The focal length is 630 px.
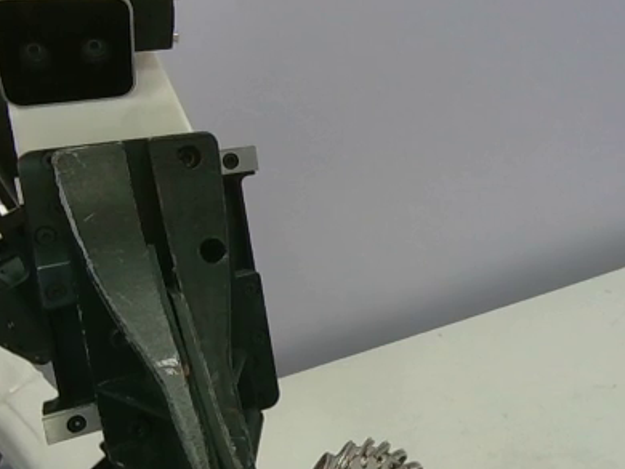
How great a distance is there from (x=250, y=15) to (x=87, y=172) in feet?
1.735

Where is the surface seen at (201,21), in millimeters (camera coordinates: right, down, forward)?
(-117, -224, 666)

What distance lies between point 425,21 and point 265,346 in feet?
1.912

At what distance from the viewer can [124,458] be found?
0.629 feet

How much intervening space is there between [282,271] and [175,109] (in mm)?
581

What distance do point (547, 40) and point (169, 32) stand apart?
2.123 ft

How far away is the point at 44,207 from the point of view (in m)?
0.197

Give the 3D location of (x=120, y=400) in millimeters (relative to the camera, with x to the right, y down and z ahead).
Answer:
(-58, 51, 195)

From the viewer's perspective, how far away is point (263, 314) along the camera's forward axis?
0.729ft

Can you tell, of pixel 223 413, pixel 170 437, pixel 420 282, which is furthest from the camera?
pixel 420 282

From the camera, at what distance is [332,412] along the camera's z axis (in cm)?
68.7

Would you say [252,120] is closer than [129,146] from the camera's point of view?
No

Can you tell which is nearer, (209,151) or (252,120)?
(209,151)

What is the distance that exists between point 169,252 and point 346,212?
0.600 m

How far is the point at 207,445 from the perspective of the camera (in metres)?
0.148

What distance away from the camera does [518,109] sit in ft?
2.532

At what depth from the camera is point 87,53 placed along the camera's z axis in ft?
0.666

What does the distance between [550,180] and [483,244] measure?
0.122m

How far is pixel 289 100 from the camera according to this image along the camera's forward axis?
715 mm

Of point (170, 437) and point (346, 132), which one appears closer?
point (170, 437)

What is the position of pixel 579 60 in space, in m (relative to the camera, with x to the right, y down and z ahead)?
(0.331, -0.217, 0.763)

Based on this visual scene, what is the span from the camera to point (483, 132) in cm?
77.4

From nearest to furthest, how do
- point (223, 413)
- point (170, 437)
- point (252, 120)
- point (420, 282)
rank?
point (223, 413)
point (170, 437)
point (252, 120)
point (420, 282)
